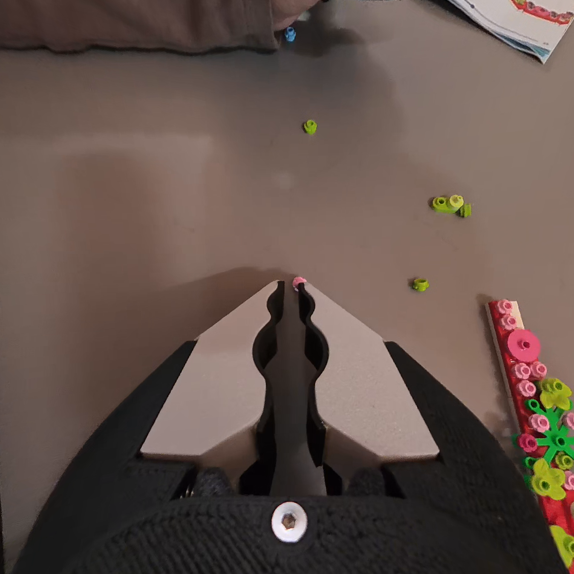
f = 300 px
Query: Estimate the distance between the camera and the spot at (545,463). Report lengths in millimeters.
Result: The camera's distance to the spot at (545,463) comes out to 122 millimeters.
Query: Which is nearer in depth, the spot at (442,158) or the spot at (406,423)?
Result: Between the spot at (442,158) and the spot at (406,423), the one that comes first in depth is the spot at (406,423).
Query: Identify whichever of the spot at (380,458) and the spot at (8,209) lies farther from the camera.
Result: Comparing how far the spot at (380,458) and the spot at (8,209) are from the camera, the farther is the spot at (8,209).
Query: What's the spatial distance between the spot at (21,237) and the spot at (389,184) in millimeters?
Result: The vector from the spot at (21,237) to the spot at (389,184) has a length of 203 millimeters.
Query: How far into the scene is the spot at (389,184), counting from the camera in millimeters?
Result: The spot at (389,184) has a depth from the camera of 184 millimeters.
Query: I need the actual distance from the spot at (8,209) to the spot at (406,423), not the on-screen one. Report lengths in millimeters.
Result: Straight-line distance, the spot at (8,209) to the spot at (406,423): 215 millimeters.
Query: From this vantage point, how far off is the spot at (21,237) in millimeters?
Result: From the lens, the spot at (21,237) is about 164 millimeters away.
